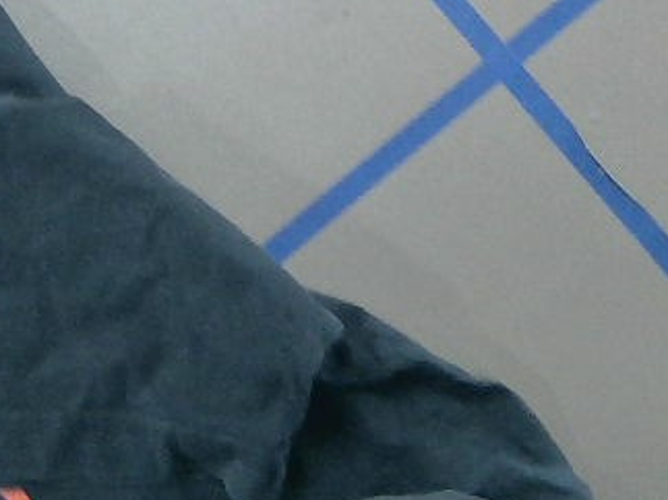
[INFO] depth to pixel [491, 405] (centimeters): 34.4
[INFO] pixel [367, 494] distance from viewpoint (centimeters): 34.6
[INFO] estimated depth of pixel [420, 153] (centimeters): 35.6
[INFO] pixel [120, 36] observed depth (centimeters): 36.1
